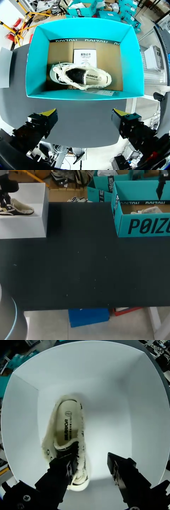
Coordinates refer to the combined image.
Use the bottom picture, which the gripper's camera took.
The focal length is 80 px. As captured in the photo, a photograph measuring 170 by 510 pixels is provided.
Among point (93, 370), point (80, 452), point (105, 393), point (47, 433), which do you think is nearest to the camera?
point (80, 452)

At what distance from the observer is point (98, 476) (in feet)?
0.657

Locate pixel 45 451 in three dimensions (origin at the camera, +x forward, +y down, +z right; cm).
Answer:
(11.0, 4.5, -7.0)

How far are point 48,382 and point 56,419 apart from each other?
0.396 ft

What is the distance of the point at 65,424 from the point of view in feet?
0.591

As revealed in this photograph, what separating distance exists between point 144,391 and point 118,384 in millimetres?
103

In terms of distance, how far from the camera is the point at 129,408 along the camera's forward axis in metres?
0.195

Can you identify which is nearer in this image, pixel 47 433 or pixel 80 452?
pixel 80 452

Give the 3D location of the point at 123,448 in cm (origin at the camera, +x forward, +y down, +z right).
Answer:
(19.7, 7.2, 11.4)

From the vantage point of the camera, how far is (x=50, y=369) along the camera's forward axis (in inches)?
5.08

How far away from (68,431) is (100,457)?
0.118 metres

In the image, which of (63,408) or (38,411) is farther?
(38,411)

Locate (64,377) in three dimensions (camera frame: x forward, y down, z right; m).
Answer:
(0.175, -0.133, -0.059)

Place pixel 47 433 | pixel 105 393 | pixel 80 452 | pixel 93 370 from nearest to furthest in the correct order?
pixel 80 452 < pixel 47 433 < pixel 93 370 < pixel 105 393

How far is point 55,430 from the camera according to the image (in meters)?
0.170

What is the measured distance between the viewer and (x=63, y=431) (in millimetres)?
180

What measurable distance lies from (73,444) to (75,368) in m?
0.171

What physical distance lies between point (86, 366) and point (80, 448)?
0.583ft

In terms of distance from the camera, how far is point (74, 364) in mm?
129

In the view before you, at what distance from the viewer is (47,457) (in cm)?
11.1

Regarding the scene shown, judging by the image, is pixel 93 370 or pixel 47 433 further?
pixel 93 370

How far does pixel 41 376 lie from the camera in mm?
142

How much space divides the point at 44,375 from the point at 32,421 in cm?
12.9
